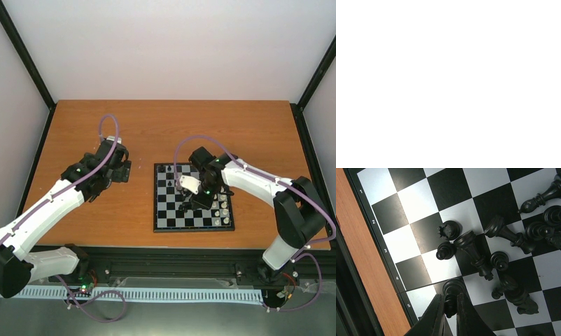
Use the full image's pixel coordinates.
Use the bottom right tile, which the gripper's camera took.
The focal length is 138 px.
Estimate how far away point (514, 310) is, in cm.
12.8
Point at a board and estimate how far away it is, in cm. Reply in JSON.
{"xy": [415, 201], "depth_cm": 12.7}
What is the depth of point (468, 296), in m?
0.134
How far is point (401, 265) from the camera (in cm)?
14.3
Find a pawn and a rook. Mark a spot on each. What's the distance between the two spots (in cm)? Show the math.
Pawn: pixel (445, 252), depth ≈ 11.2 cm
Rook: pixel (450, 230), depth ≈ 10.0 cm
Gap across the image ≈ 1.6 cm
Depth gap = 11.2 − 10.0 = 1.2 cm
Straight-line distance = √(gap across the image² + depth gap²) = √(1.6² + 1.2²) = 2.0 cm
